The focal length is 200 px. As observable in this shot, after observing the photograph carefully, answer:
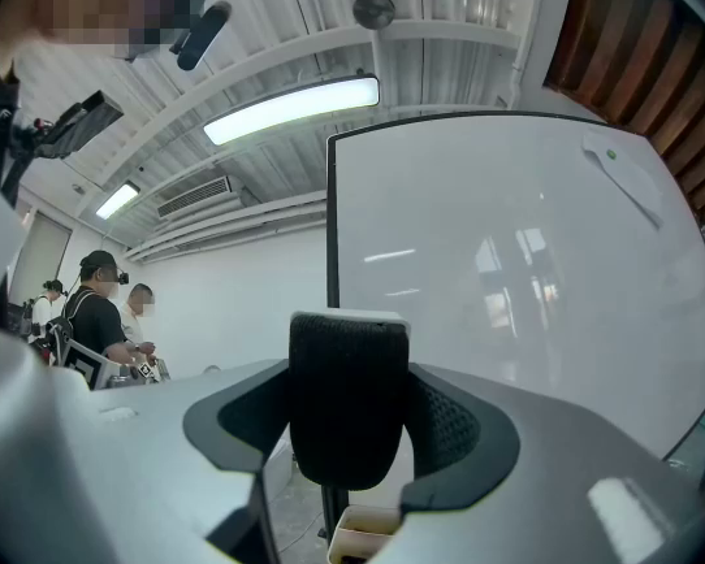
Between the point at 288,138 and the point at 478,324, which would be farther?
the point at 288,138

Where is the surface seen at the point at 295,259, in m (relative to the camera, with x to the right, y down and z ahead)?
(-0.646, -0.257, 2.170)

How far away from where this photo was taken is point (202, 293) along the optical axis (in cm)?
232.6

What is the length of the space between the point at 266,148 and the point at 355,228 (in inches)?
69.88

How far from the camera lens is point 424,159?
33.2cm

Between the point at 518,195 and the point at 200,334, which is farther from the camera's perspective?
the point at 200,334

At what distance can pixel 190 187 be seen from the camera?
1754 millimetres

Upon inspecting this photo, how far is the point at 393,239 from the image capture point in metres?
0.307

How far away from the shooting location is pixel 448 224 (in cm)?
29.0

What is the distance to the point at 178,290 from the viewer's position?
2.460m

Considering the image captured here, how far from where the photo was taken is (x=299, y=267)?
83.79 inches

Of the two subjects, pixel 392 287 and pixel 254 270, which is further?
pixel 254 270

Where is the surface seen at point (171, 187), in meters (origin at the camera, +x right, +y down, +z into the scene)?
(-2.189, -1.101, 1.674)

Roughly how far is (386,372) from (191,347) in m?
3.038

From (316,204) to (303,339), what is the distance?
1979mm

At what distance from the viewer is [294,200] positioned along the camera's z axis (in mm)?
1780

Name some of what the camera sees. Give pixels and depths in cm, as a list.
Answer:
- whiteboard (527, 277): 23.7 cm

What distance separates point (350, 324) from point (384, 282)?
21.0 centimetres
